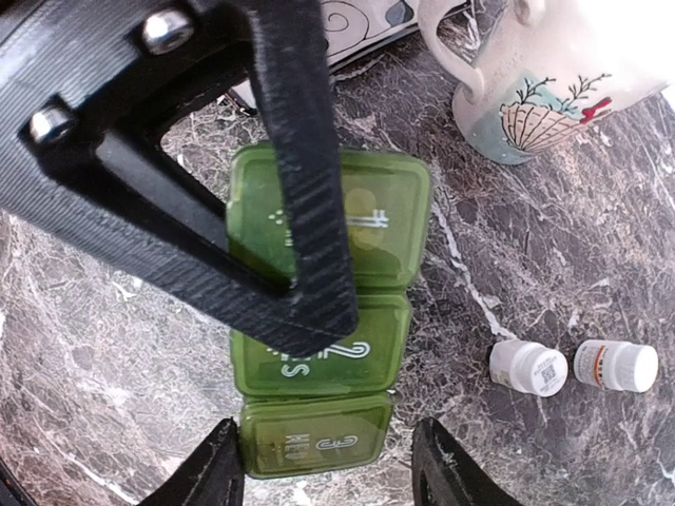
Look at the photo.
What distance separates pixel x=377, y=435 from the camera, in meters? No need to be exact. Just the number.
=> 0.09
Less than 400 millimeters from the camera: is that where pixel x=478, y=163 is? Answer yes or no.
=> Yes
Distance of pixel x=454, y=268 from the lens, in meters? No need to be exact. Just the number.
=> 0.21
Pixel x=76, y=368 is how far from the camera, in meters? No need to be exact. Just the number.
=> 0.18
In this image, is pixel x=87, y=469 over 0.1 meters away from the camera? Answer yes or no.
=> Yes
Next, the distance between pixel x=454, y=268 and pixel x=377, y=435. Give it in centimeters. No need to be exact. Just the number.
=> 14
